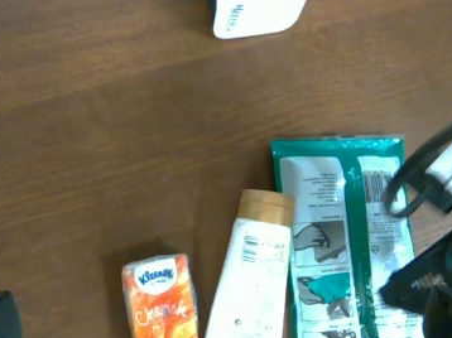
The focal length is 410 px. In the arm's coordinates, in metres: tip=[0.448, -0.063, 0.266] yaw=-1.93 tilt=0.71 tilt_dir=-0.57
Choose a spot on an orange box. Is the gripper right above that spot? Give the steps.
Orange box: at (157, 284)
Spot straight below the gripper: (169, 278)
Gap right in the image: about -0.010 m
Gap up in the image: about -0.005 m
Image right, in the arm's axes = (cos(yaw), sin(yaw)) = (cos(-1.93), sin(-1.93)) = (-0.352, -0.936)
Image up, in the arm's axes = (-sin(yaw), cos(yaw)) = (0.936, -0.352)
Move = gap right * image right + gap up * image up = -0.010 * (-0.352, -0.936) + (-0.005) * (0.936, -0.352) = (-0.001, 0.011) m
New position = tip + move = (0.448, -0.063) + (-0.001, 0.011) = (0.447, -0.052) m
Length of the move = sqrt((-0.001)^2 + 0.011^2) = 0.011 m
Lined up (within 0.02 m)? 0.011 < 0.02, so yes
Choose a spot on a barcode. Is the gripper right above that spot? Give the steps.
Barcode: at (376, 178)
Spot straight below the gripper: (169, 278)
Gap right in the image: about 0.197 m
Gap up in the image: about 0.094 m
Image right, in the arm's axes = (cos(yaw), sin(yaw)) = (cos(-1.93), sin(-1.93)) = (-0.352, -0.936)
Image up, in the arm's axes = (-sin(yaw), cos(yaw)) = (0.936, -0.352)
Move = gap right * image right + gap up * image up = 0.197 * (-0.352, -0.936) + 0.094 * (0.936, -0.352) = (0.019, -0.217) m
New position = tip + move = (0.448, -0.063) + (0.019, -0.217) = (0.467, -0.280) m
Length of the move = sqrt(0.019^2 + (-0.217)^2) = 0.218 m
Lined up (within 0.02 m)? 0.218 >= 0.02, so no
